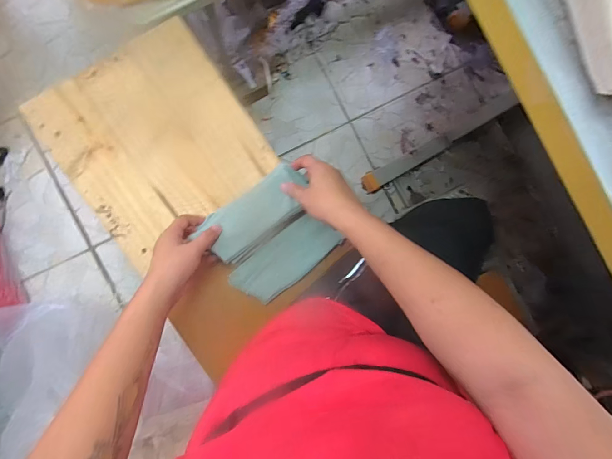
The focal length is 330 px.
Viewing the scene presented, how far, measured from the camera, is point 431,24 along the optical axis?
41.28 inches

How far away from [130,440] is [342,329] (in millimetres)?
255

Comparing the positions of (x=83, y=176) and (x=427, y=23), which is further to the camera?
(x=427, y=23)

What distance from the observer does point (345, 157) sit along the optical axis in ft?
3.356

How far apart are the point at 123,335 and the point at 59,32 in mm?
1053

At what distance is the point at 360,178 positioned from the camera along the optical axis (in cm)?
101.4

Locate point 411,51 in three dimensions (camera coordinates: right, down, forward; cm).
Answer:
(33.5, -56.9, 104.2)

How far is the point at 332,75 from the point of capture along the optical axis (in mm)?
1026

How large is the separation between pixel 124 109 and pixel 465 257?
0.626 meters

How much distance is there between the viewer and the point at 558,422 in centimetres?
23.9

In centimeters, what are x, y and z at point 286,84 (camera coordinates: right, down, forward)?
(-5.9, -44.5, 100.4)

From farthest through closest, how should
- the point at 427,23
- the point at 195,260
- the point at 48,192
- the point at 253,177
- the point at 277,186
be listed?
the point at 427,23 > the point at 48,192 > the point at 253,177 > the point at 277,186 > the point at 195,260

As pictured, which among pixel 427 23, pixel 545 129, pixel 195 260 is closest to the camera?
pixel 545 129

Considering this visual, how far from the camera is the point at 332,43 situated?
101.6 centimetres

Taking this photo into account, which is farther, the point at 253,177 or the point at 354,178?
the point at 354,178

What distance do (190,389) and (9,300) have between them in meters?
0.529

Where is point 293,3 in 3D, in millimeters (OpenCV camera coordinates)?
(-40, -696, 1005)

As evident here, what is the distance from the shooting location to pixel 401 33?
103.6 cm

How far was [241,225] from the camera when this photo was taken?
493 millimetres

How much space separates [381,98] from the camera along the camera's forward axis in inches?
40.78

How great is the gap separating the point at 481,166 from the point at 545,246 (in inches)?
12.10

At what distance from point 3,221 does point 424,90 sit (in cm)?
129.0

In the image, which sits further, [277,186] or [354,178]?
[354,178]
